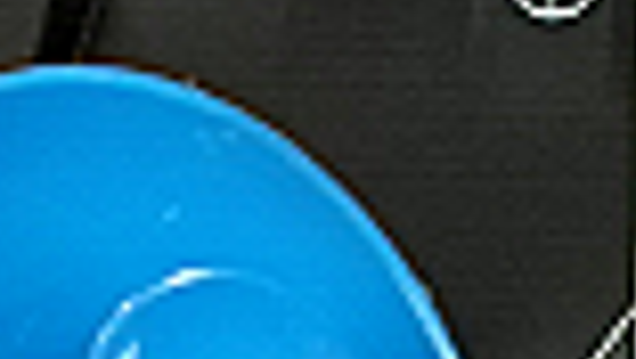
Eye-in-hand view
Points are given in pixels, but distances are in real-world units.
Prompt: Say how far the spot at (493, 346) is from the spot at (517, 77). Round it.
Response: About 15 centimeters

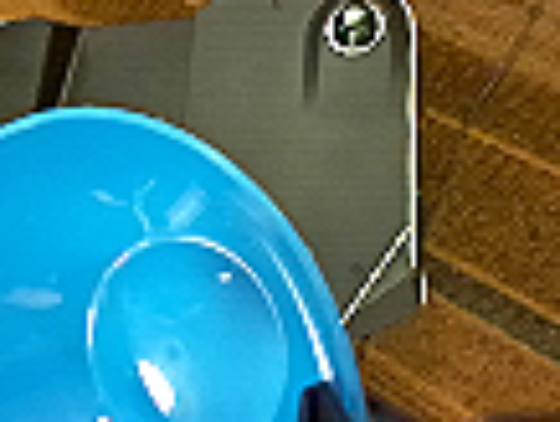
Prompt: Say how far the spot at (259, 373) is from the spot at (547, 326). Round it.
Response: About 60 centimeters

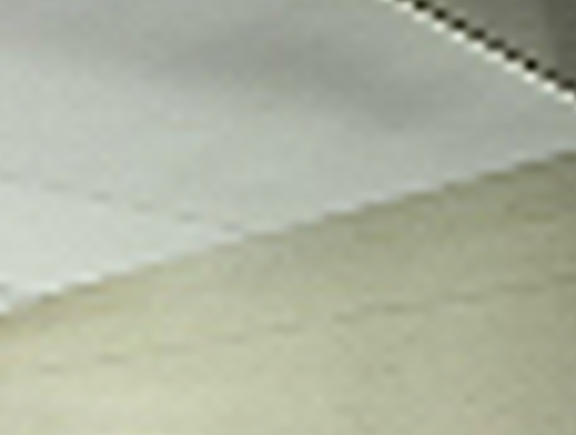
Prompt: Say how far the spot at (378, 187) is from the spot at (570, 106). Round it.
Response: About 25 centimeters

